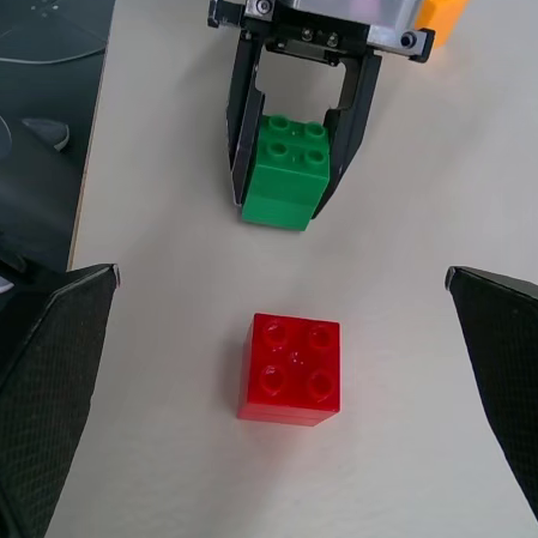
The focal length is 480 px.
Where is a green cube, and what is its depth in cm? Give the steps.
Position in the image: (291, 167)
Edge pixels: (278, 226), (301, 123)
Size in pixels = √((301 - 278)² + (226 - 123)²) = 106 px
Real size ≈ 4.5 cm
Depth = focal length × real size / size in pixels = 480 × 4.5 / 106 = 20.4 cm
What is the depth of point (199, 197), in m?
0.22
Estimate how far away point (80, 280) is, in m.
0.08
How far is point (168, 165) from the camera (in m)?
0.23
